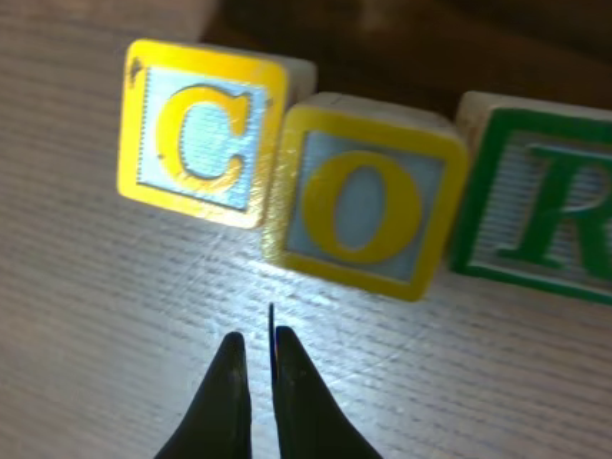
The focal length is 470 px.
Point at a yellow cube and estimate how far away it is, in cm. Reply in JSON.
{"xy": [372, 163], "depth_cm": 7.5}
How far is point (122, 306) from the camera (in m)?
0.137
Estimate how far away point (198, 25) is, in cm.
10.8
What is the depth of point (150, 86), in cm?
8.3
